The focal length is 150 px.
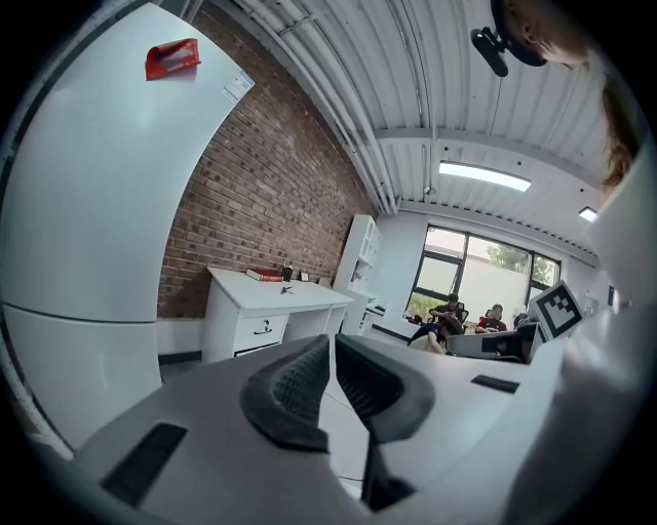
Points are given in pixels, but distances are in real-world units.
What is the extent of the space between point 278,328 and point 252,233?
729 millimetres

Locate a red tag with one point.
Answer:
(171, 57)

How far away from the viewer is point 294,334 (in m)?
1.44

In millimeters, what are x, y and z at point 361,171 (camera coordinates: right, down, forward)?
(499, -1352, 2114)

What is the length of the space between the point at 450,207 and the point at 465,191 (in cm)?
61.7

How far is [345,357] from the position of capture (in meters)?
0.09

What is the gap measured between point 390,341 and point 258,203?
2.96m

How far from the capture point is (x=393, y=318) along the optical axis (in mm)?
2894

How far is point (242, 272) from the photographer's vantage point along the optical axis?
3.650 feet

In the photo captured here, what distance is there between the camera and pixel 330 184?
1717 mm

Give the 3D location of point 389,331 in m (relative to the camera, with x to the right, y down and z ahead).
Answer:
(1.236, 1.434, 2.869)

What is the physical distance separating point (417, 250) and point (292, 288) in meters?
2.75

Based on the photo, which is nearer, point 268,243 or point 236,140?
point 236,140

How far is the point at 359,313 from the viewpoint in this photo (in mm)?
1998

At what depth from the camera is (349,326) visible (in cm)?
203.0

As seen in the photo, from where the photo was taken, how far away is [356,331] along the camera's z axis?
1974 millimetres

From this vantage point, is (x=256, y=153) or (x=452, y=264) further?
(x=452, y=264)

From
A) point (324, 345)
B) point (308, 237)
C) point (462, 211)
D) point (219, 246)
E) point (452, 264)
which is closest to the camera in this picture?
point (324, 345)
